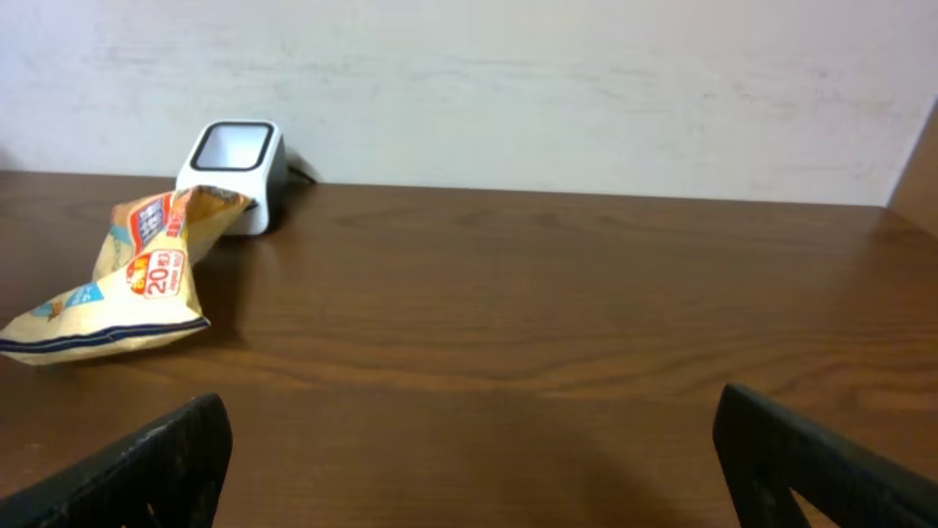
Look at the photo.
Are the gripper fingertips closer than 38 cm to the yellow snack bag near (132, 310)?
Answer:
Yes.
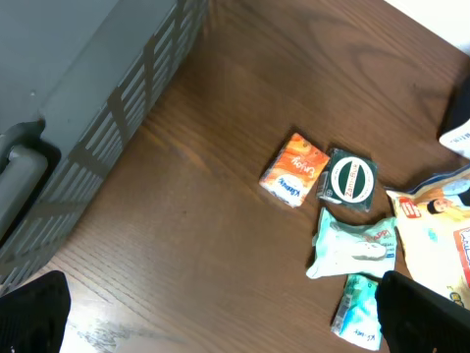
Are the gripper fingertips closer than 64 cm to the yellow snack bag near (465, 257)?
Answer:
Yes.
